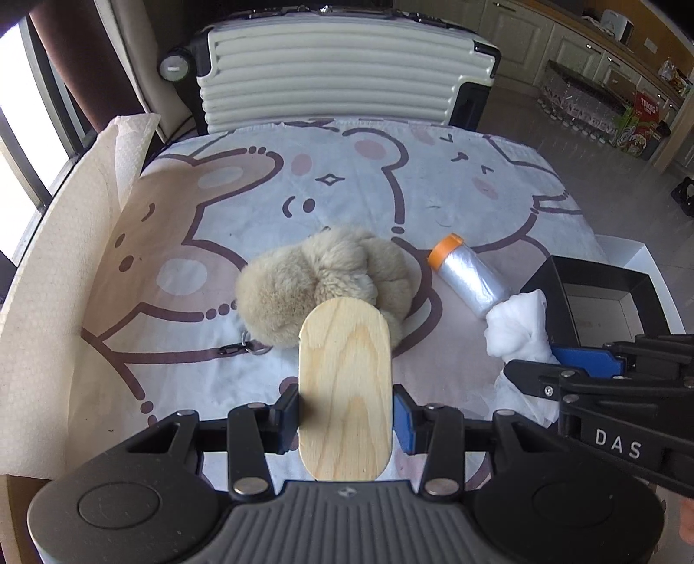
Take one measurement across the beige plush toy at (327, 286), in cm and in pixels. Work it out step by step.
True size ≈ 15.0 cm
Opposite edges: (236, 286), (411, 287)
Size in pixels = √((411 - 236)² + (287 - 286)²) = 175 px
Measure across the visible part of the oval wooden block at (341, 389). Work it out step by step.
True size ≈ 4.1 cm
Opposite edges: (299, 389), (391, 389)
Size in pixels = 391 - 299 = 92 px
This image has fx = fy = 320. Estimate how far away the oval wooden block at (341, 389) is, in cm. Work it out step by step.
Depth = focal length × true size / size in pixels = 320 × 4.1 / 92 = 14.3 cm
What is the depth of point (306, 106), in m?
0.44
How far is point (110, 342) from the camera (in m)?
0.28
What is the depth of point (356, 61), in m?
0.37
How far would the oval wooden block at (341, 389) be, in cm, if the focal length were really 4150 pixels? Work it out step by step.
Depth = focal length × true size / size in pixels = 4150 × 4.1 / 92 = 184.9 cm
